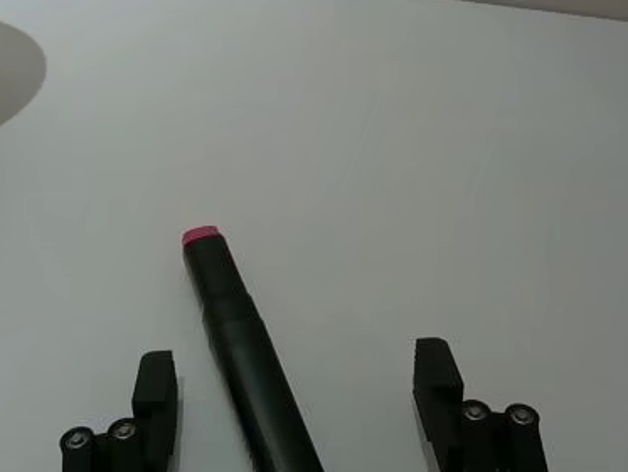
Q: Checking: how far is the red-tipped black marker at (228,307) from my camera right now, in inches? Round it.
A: approximately 7 in
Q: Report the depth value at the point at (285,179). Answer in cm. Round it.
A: approximately 25 cm
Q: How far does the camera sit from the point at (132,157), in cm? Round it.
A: approximately 25 cm
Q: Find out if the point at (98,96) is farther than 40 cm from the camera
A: no
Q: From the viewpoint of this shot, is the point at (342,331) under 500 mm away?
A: yes
